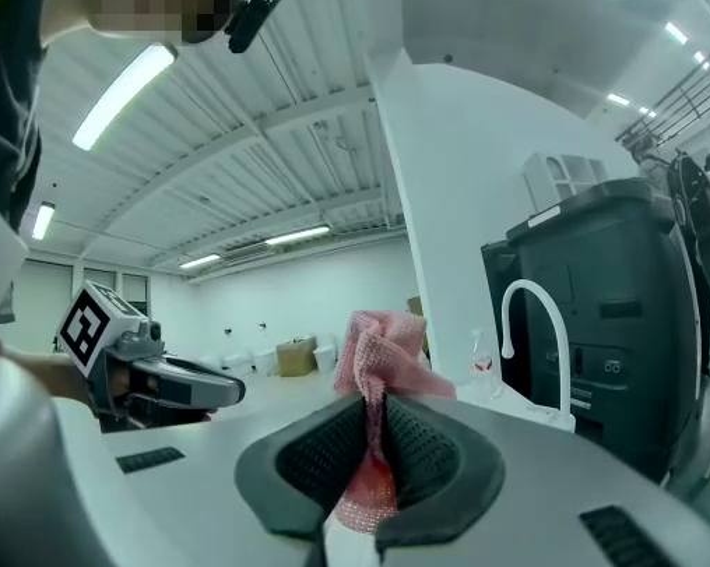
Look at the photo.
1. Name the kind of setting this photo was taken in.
A large white-walled indoor room
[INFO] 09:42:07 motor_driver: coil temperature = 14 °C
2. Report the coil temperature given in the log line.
The coil temperature is 14 °C.
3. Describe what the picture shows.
A gripper holds a pink cloth in a bright white room, with a curved white faucet, a clear bottle and a large dark bin on the right, and another hand-held device with a black-and-white marker on the left.
4. camera distance: the surface at x=547, y=328 less than the curved white faucet seen at x=562, y=352? (yes/no)
No
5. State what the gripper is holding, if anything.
A pink textured cloth
